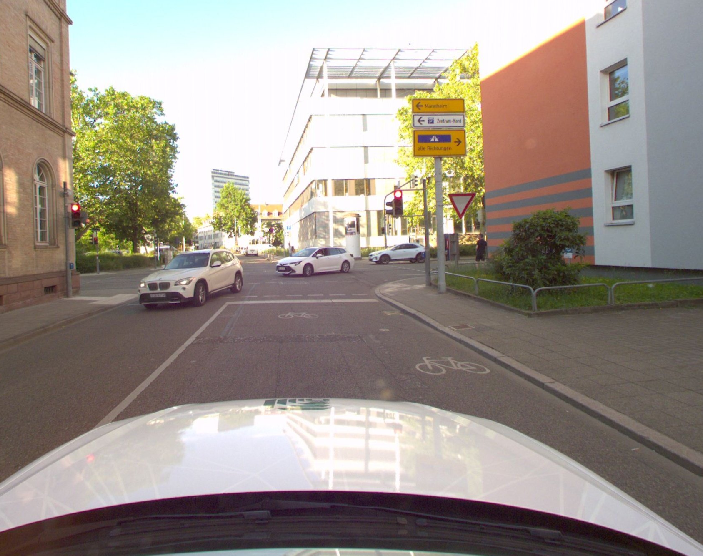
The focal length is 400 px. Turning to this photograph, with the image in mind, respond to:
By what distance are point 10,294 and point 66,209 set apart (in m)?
3.95

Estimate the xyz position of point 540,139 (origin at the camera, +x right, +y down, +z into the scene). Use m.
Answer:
(6.33, -4.71, 14.61)

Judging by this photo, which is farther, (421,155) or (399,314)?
(421,155)

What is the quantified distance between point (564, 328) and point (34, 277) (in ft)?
44.1

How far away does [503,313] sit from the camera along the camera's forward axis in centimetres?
852

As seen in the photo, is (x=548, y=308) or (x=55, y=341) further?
(x=548, y=308)

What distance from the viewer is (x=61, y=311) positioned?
9.82 m

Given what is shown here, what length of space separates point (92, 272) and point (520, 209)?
3088 cm

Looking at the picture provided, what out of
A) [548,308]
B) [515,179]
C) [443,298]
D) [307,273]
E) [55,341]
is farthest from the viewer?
[307,273]

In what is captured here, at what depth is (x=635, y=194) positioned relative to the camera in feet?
38.1

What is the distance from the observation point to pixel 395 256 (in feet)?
97.8

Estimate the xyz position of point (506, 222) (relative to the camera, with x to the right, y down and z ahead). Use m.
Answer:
(5.92, -2.21, 16.89)

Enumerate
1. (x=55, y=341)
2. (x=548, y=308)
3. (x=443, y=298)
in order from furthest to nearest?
(x=443, y=298), (x=548, y=308), (x=55, y=341)

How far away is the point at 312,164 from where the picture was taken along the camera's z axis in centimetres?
4598

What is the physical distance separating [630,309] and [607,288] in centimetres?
49

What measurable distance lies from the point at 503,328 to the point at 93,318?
9197 mm

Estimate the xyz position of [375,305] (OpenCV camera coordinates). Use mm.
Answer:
(546, 677, 10790)

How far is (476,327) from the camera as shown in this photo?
25.0 feet

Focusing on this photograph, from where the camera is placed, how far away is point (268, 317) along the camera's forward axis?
8.69 meters

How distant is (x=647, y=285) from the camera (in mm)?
9647

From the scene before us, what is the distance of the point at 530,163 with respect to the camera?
15.2 m

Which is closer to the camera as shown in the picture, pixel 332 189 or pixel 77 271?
pixel 77 271

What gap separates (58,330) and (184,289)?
10.2 feet
